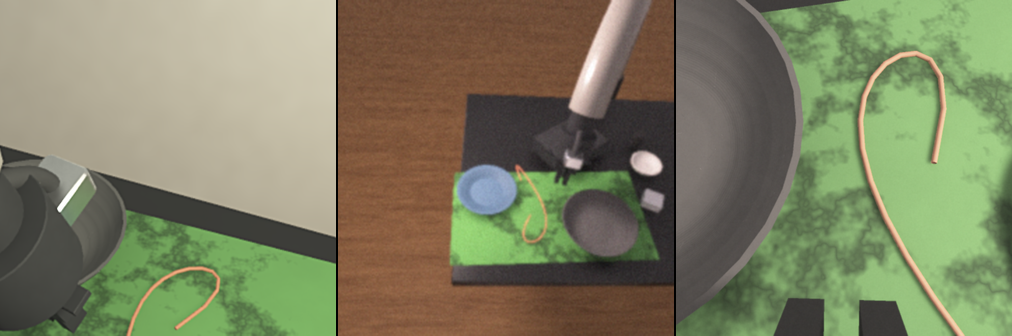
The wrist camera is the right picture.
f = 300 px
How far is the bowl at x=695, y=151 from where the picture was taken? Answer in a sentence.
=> Looking through the camera, the bowl at x=695, y=151 is about 6.0 inches away.
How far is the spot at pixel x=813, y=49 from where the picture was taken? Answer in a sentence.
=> Looking through the camera, the spot at pixel x=813, y=49 is about 7.1 inches away.
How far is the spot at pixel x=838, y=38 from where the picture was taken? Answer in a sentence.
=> Looking through the camera, the spot at pixel x=838, y=38 is about 7.3 inches away.
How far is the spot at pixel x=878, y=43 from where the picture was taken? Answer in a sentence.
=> Looking through the camera, the spot at pixel x=878, y=43 is about 7.3 inches away.
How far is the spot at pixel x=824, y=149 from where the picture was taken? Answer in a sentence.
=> Looking through the camera, the spot at pixel x=824, y=149 is about 6.4 inches away.
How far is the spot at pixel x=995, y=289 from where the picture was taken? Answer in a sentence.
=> Looking through the camera, the spot at pixel x=995, y=289 is about 5.8 inches away.
